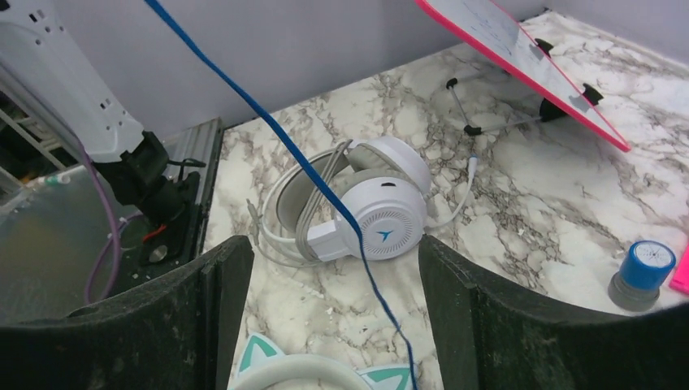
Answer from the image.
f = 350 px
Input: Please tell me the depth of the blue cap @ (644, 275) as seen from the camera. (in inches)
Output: Roughly 10.4 inches
